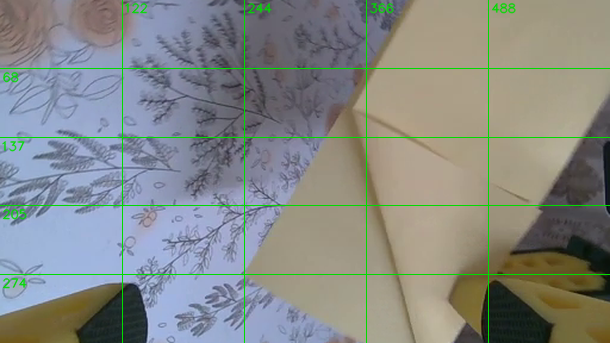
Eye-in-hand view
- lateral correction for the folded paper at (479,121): right
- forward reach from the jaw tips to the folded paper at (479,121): 11.1 cm
